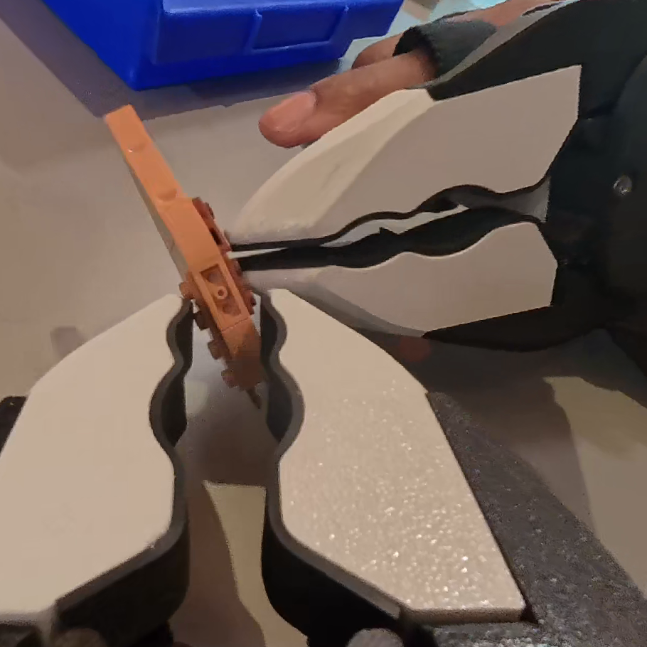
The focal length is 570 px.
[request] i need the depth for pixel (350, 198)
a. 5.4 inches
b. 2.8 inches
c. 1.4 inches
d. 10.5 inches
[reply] a
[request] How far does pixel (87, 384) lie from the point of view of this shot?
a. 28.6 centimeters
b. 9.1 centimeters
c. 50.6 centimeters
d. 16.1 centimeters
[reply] b
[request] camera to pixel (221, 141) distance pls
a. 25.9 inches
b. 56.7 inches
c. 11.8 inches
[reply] c
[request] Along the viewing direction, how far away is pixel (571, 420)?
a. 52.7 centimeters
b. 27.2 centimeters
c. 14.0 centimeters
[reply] b
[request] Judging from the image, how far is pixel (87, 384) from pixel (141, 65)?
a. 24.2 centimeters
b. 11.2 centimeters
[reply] a
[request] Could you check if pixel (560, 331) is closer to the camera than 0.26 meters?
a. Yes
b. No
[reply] a
